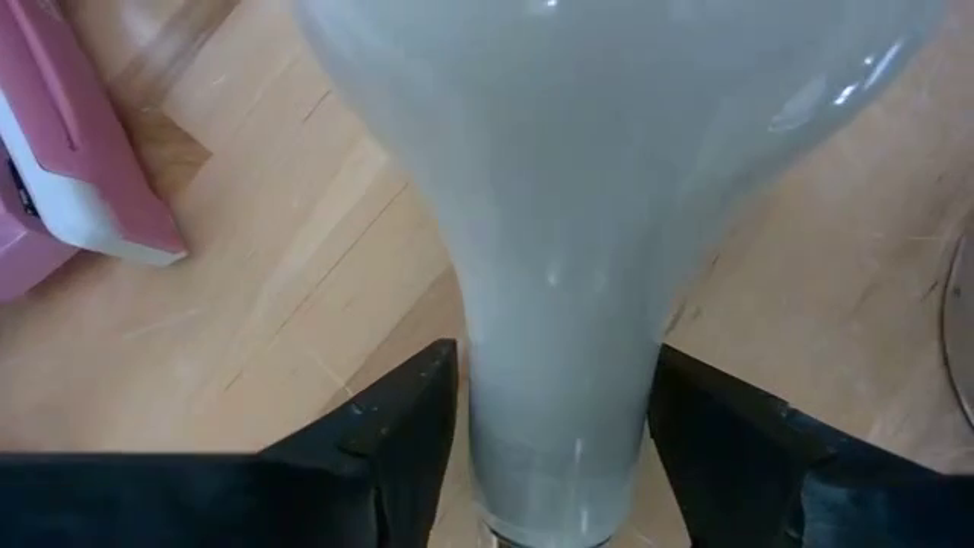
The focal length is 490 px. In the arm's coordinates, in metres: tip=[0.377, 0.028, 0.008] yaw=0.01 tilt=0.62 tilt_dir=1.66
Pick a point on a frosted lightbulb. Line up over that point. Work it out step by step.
Frosted lightbulb: pixel (586, 213)
Spot straight below the gripper: (536, 362)
Gap right in the image ≈ 0.008 m
Gap up in the image ≈ 0.021 m
Image right, in the arm's axes = (cos(yaw), sin(yaw)) = (cos(0.01), sin(0.01)) = (1.000, 0.010)
Image up, in the arm's axes = (-sin(yaw), cos(yaw)) = (-0.010, 1.000)
Move = gap right × image right + gap up × image up = 0.008 × (1.000, 0.010) + 0.021 × (-0.010, 1.000) = (0.008, 0.021) m
Target = tip + move = (0.377, 0.028) + (0.008, 0.021) = (0.385, 0.049) m
Length of the move = √(0.008² + 0.021²) = 0.022 m
Lined up before the move (within 0.02 m)? 0.022 ≥ 0.02, so no
